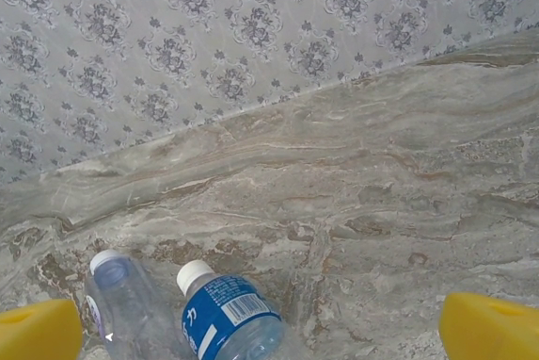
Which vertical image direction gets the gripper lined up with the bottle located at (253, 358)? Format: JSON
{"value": "down"}

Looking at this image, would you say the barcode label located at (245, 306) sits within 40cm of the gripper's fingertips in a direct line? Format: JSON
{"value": true}

